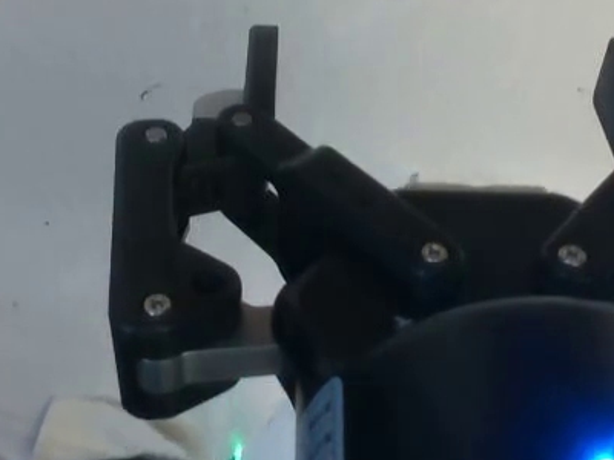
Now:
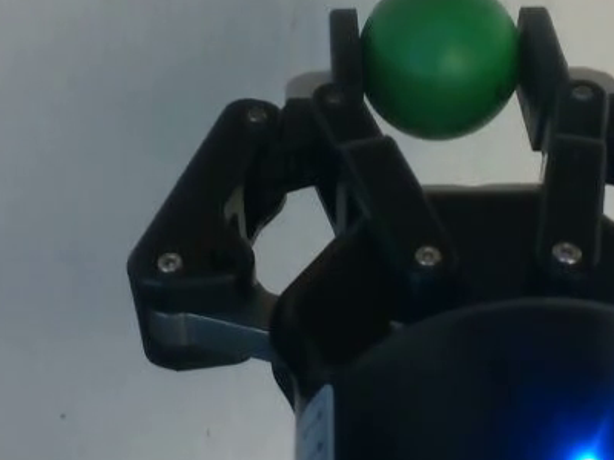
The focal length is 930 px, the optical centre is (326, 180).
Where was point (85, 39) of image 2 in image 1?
out of view
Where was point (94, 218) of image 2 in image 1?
[74, 17]
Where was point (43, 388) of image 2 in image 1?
[20, 195]
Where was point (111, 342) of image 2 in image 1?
[87, 150]
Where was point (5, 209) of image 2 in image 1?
out of view
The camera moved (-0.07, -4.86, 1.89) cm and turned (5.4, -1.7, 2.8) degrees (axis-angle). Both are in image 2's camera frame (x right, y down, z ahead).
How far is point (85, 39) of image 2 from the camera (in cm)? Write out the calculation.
In image 1: out of view, so can't triangulate
Estimated depth ≈ 38.7 cm
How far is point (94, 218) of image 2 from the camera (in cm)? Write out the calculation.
In image 1: (74, 17)
Lens distortion: small
Without the rotation = (74, 17) rotated by (-5.4, 1.7, -2.8) degrees = (101, 119)
Shift in y = 119 − 218 = -99 px
Pixels from centre = 119 − 180 = -61 px
Depth = (focal length × move down − pixels from centre × move ahead) / shift = (930 × (-4.86) − (-61) × 1.89) / (-99) = (-4519.8 − (-115.29)) / (-99) = -4404.51 / (-99) = 44.5 cm
